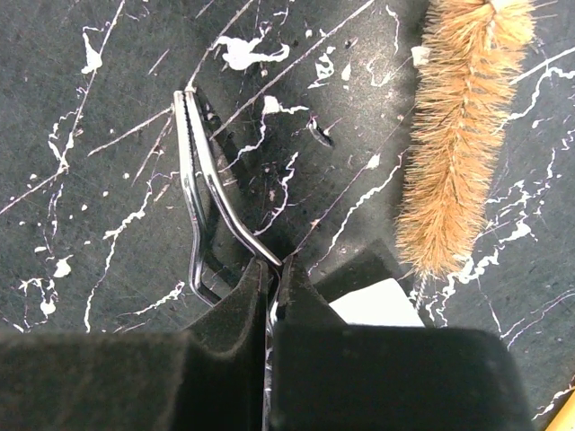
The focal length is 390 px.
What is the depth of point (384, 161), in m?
0.135
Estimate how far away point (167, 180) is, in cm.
13.8
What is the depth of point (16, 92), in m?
0.125
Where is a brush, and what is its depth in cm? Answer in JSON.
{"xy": [478, 30], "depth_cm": 9.5}
